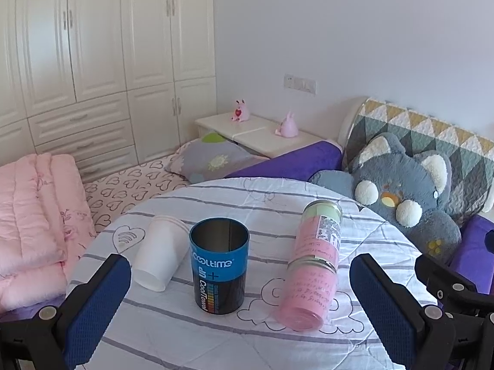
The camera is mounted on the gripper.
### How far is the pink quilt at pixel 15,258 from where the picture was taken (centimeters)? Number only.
55.5

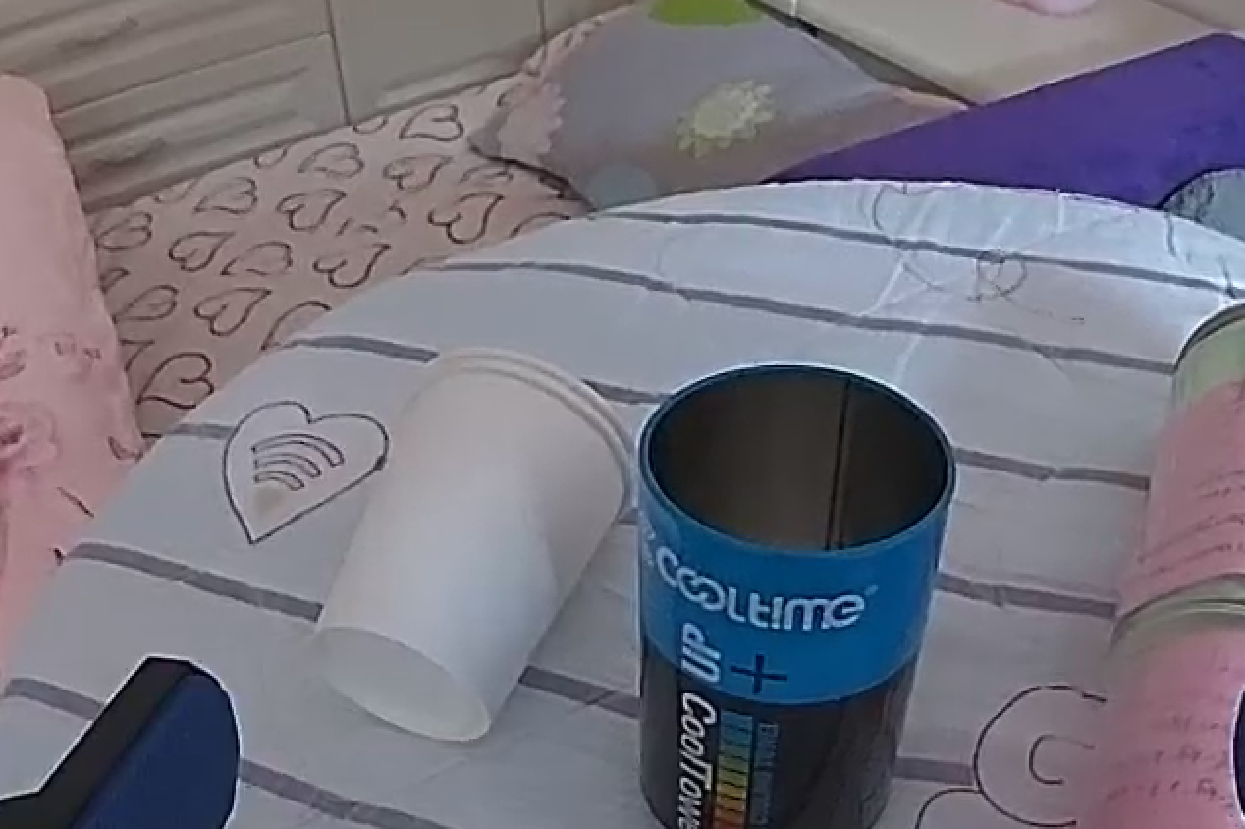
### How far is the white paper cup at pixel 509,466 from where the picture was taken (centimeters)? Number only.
31.5

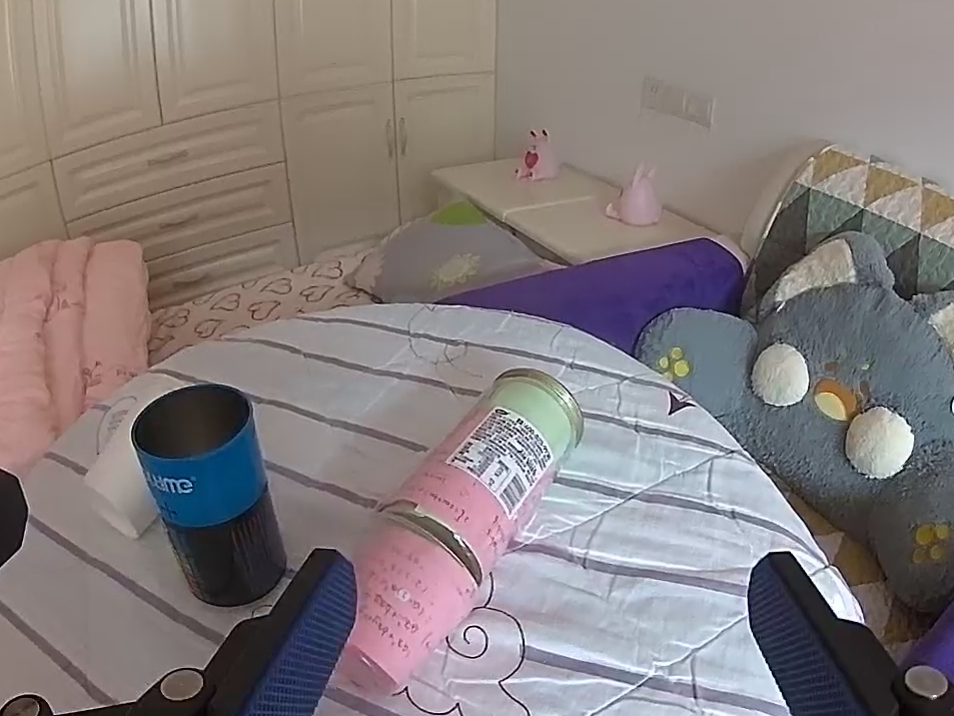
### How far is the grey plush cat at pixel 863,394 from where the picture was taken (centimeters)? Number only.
74.1

